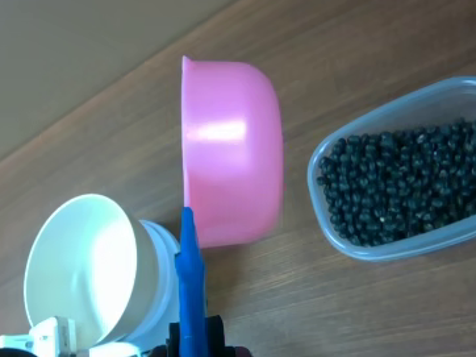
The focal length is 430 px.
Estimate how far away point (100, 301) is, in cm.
50.8
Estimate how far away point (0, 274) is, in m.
0.691
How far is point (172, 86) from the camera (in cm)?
59.0
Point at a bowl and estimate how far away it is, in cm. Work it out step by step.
Position in the image: (472, 98)
Endpoints: (399, 99), (456, 243)
Apparent size = √((456 - 399)² + (243 - 99)²) = 155 px
Physical size ≈ 12.1 cm
Distance from the camera = focal length × physical size / apparent size = 430 × 12.1 / 155 = 33.6 cm
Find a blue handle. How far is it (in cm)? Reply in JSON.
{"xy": [195, 352], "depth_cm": 8.2}
